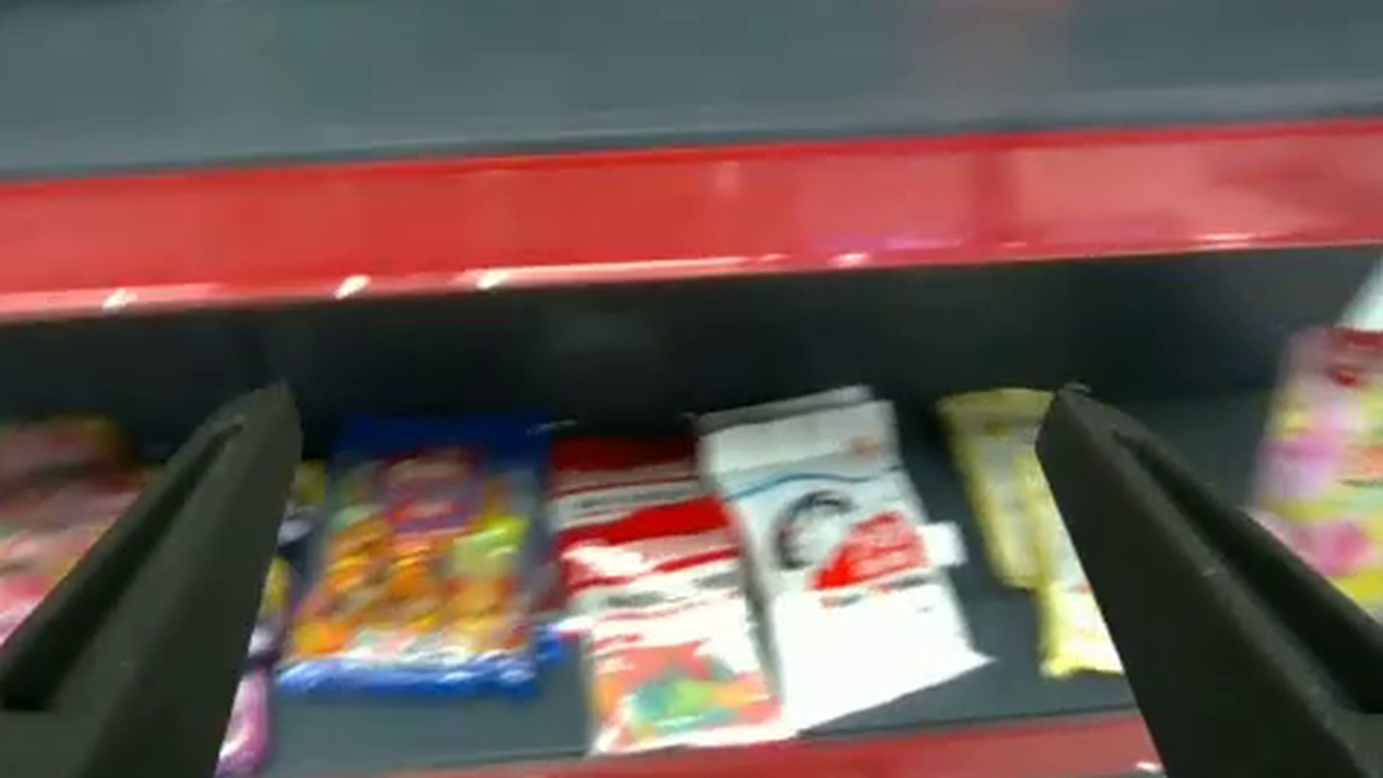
Question: Ignore everything else; how wide is the snack bags? Roughly is fine. Don't use digits.
Answer: eleven centimetres

Question: Depth of the snack bags from the viewer? Roughly is fine. Don't use digits.
Answer: sixty-four centimetres

Question: What size is the snack bags along its longest edge? Roughly is fine. Don't use digits.
Answer: sixteen centimetres

